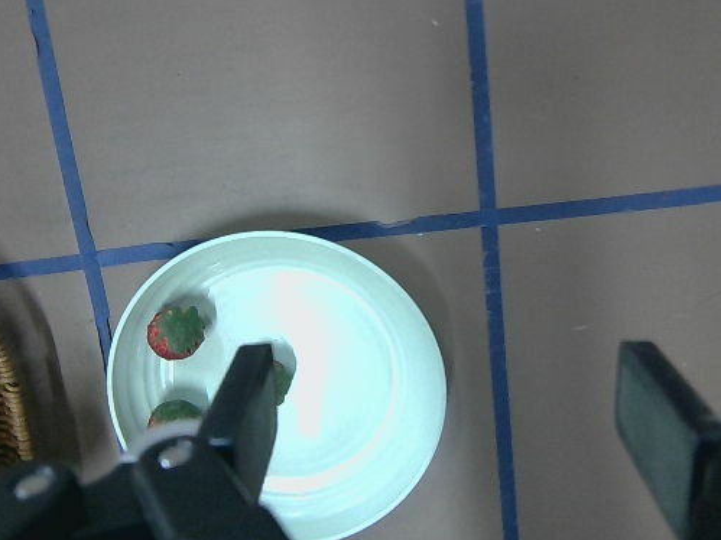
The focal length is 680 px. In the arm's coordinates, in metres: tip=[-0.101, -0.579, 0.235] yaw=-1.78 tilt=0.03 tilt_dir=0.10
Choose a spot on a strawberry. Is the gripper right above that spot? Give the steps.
Strawberry: at (175, 329)
Going straight down, the gripper lands at: (430, 199)
Offset right in the image ~ -0.142 m
Offset up in the image ~ -0.067 m
Image right, in the arm's axes = (cos(yaw), sin(yaw)) = (cos(-1.78), sin(-1.78)) = (-0.208, -0.978)
Image up, in the arm's axes = (-sin(yaw), cos(yaw)) = (0.978, -0.208)
Move = offset right * image right + offset up * image up = -0.142 * (-0.208, -0.978) + (-0.067) * (0.978, -0.208) = (-0.036, 0.153) m
Target = tip + move = (-0.101, -0.579) + (-0.036, 0.153) = (-0.137, -0.426) m
Length of the move = sqrt((-0.036)**2 + 0.153**2) = 0.157 m
Lined up (within 0.02 m)? 0.157 >= 0.02, so no
